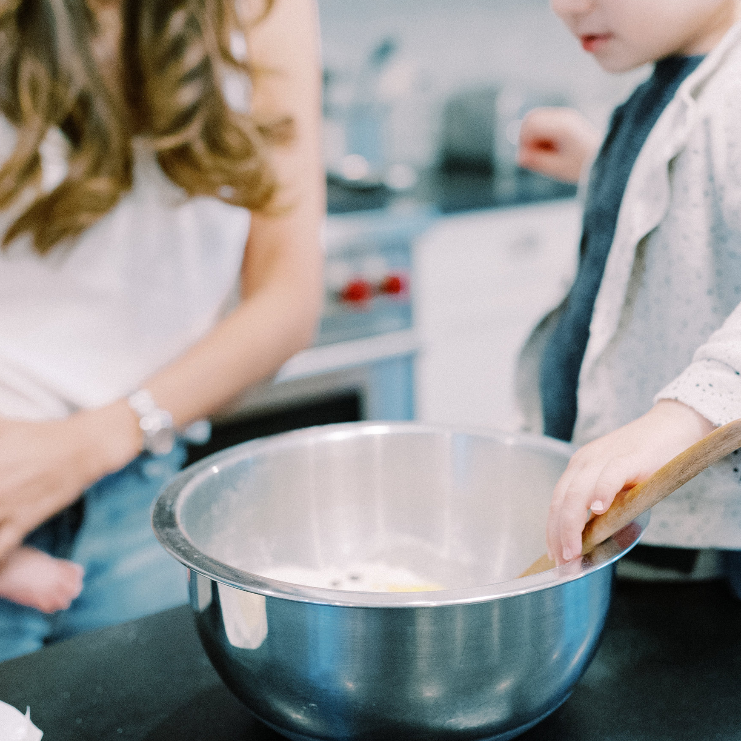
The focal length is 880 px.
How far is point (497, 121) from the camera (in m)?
2.418
